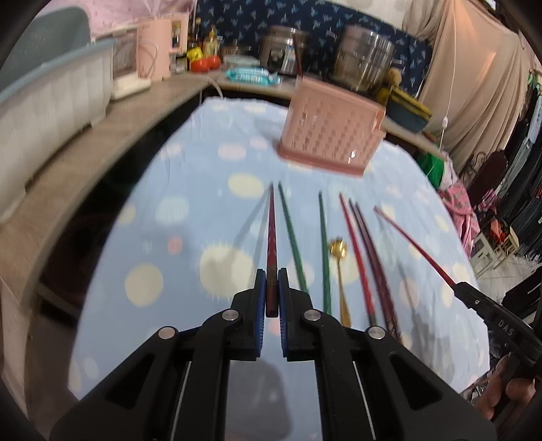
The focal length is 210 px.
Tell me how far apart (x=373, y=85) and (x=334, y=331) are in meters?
1.060

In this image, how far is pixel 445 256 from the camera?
30.6 centimetres

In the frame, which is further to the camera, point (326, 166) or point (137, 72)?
point (137, 72)

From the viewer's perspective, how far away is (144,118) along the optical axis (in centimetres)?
31.5

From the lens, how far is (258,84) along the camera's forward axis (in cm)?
64.9

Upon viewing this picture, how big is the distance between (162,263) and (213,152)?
215 mm

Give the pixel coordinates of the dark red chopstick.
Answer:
(271, 237)

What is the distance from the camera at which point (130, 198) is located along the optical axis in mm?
247

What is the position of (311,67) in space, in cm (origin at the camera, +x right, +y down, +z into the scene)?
(24.7, -93.6, 101.1)

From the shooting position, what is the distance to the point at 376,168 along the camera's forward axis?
442 mm

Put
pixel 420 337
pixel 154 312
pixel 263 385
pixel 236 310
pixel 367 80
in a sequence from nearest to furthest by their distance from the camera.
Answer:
pixel 236 310 → pixel 263 385 → pixel 154 312 → pixel 420 337 → pixel 367 80

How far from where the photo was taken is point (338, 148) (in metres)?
0.347

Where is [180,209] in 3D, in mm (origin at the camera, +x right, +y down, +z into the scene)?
(-118, -13, 252)

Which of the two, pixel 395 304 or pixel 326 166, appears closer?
pixel 395 304

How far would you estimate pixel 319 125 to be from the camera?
31.5 centimetres

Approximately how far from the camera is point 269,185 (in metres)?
0.315

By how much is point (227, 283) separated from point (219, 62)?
972 millimetres

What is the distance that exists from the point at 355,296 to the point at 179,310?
0.199 metres
